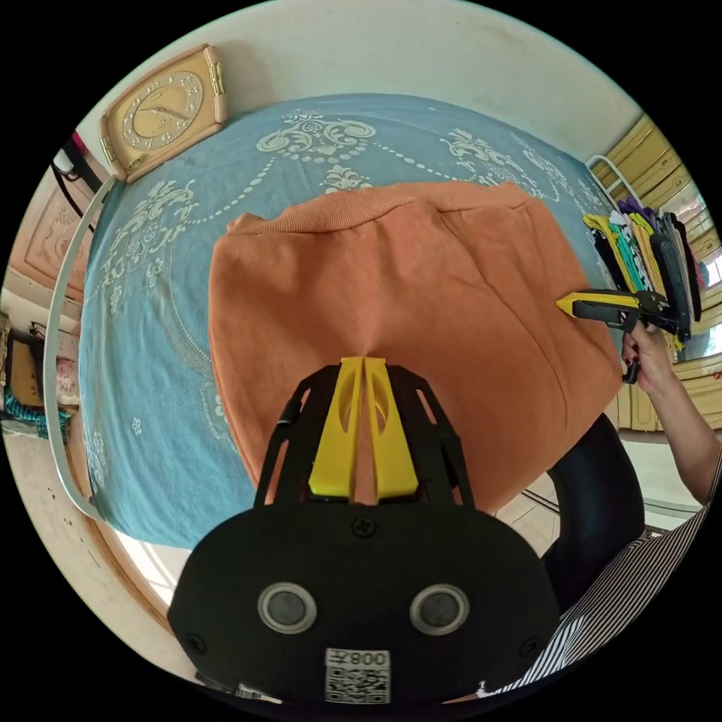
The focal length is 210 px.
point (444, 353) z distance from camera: 0.21 m
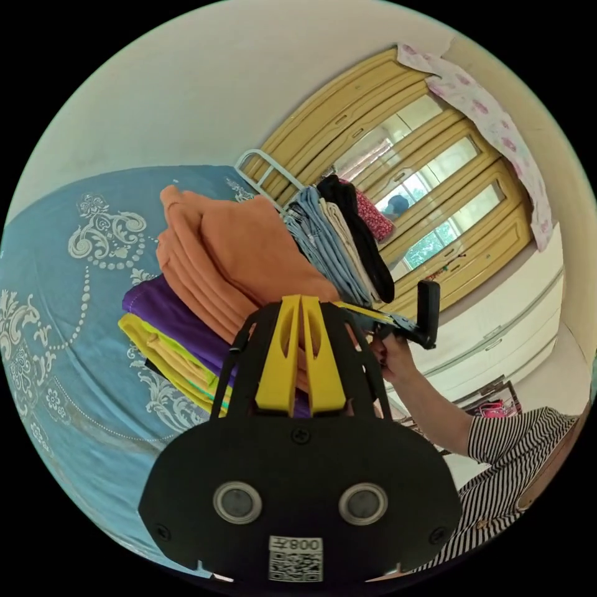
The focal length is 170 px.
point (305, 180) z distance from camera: 0.87 m
